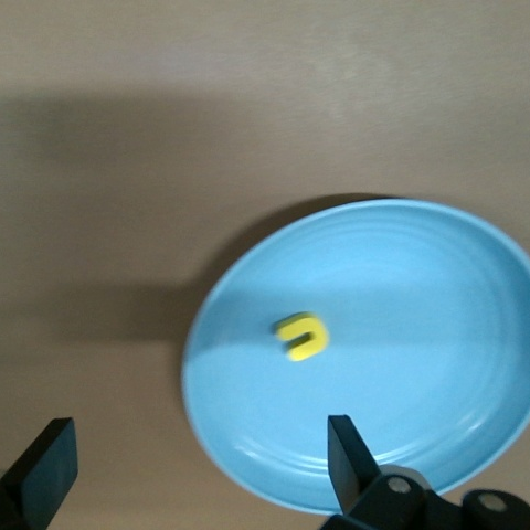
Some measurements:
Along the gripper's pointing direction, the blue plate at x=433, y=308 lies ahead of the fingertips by 2.9 inches.
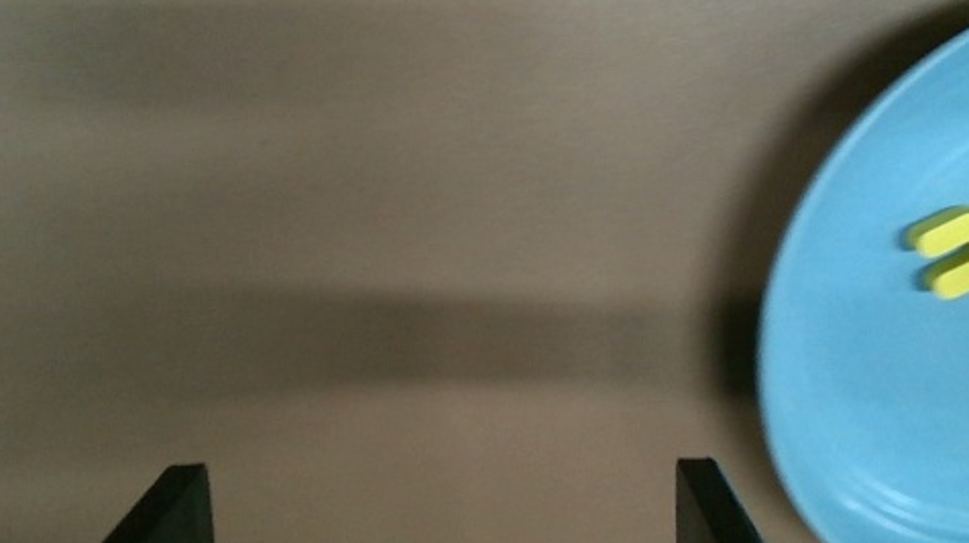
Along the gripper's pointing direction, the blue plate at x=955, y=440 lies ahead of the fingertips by 3.2 inches.
